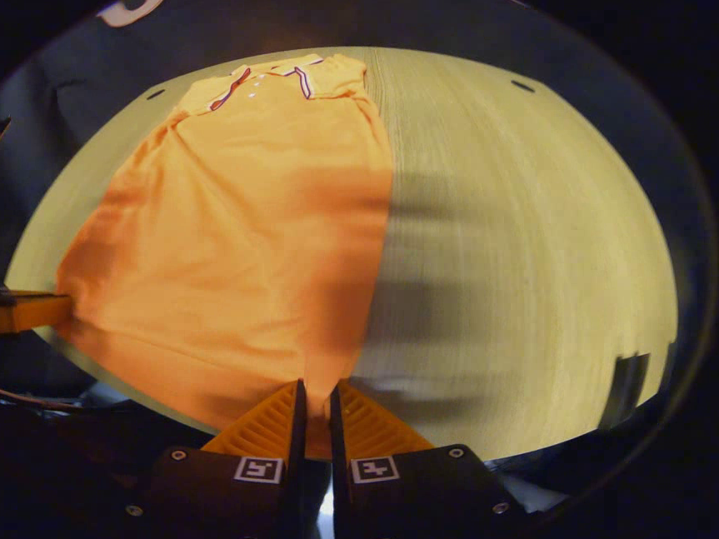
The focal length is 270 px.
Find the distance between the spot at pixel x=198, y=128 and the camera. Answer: 223 mm.
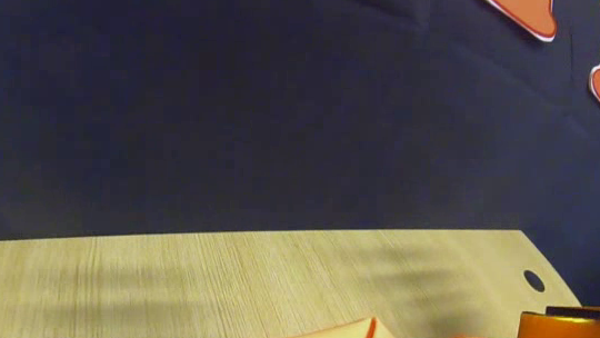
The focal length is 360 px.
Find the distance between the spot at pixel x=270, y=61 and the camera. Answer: 317 mm.
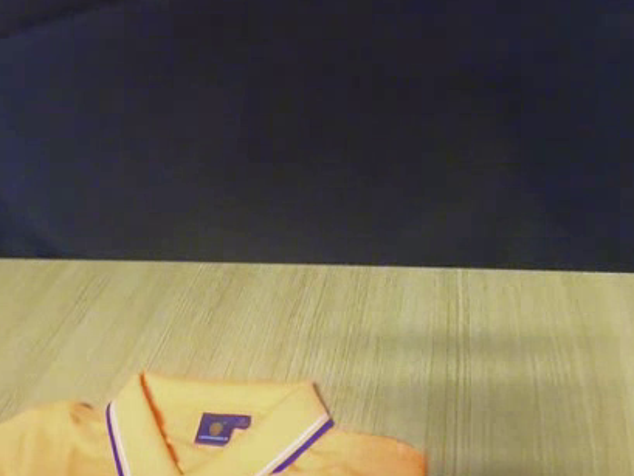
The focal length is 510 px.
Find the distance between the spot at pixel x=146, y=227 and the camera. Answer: 485 mm.
